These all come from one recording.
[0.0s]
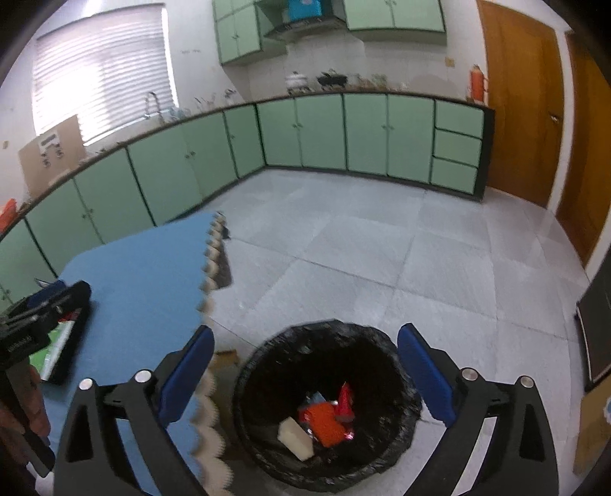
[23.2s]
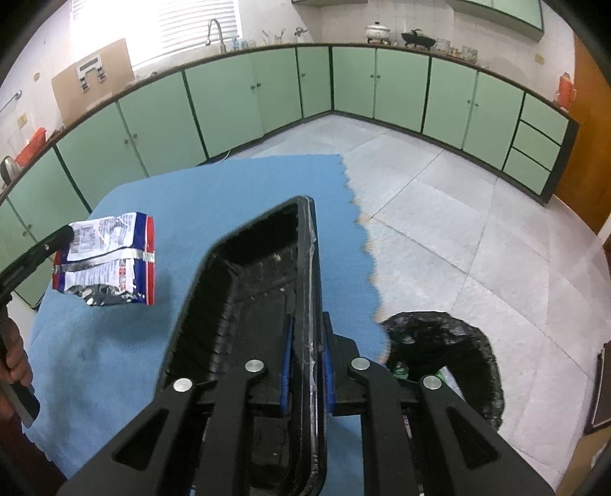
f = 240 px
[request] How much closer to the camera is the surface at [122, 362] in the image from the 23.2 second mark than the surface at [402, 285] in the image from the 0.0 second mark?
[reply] 2.6 feet
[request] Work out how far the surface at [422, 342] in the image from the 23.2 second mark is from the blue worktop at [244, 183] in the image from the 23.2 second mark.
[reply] ~1.5 feet
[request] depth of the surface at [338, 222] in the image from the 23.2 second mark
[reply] ~0.9 feet
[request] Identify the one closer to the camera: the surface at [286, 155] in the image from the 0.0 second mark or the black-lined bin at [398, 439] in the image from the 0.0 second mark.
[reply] The black-lined bin at [398, 439] in the image from the 0.0 second mark
